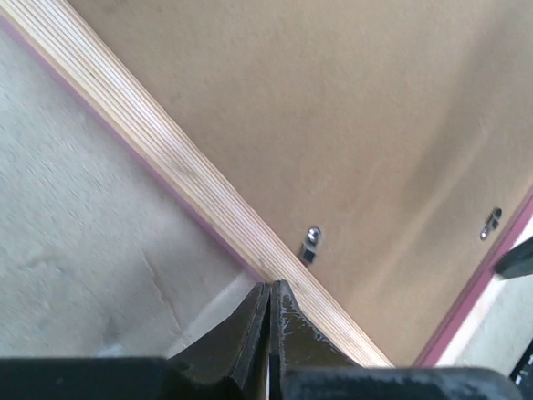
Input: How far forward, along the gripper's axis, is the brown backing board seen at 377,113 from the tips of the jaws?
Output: about 7.6 cm
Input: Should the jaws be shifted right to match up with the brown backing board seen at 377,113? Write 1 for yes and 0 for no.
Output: 1
